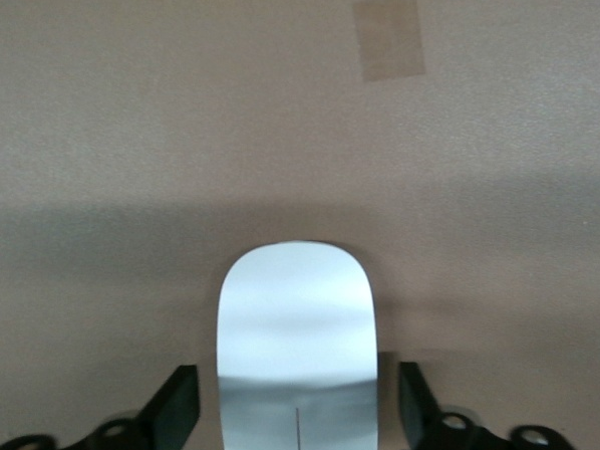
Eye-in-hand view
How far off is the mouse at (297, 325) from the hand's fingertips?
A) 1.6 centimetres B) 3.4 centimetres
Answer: B) 3.4 centimetres
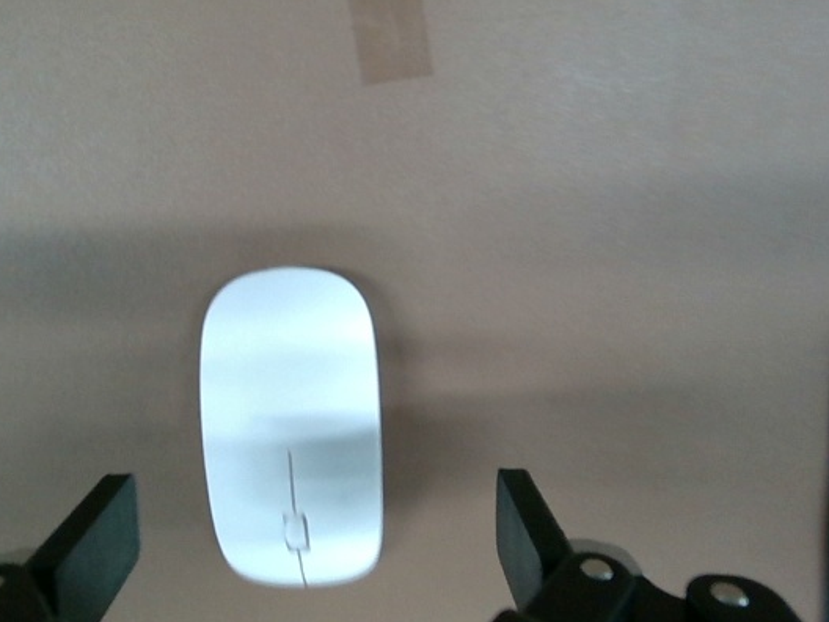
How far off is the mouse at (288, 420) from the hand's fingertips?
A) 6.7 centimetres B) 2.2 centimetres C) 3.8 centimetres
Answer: C) 3.8 centimetres
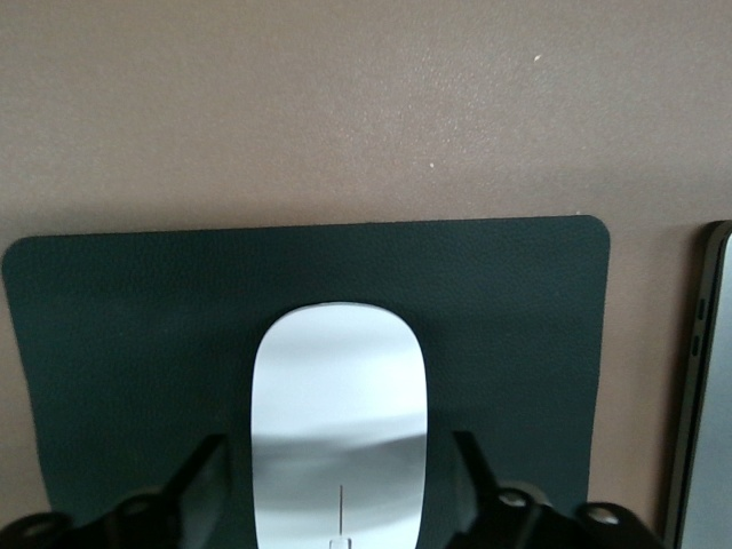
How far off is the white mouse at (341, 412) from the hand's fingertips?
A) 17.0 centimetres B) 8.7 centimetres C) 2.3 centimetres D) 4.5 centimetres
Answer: C) 2.3 centimetres
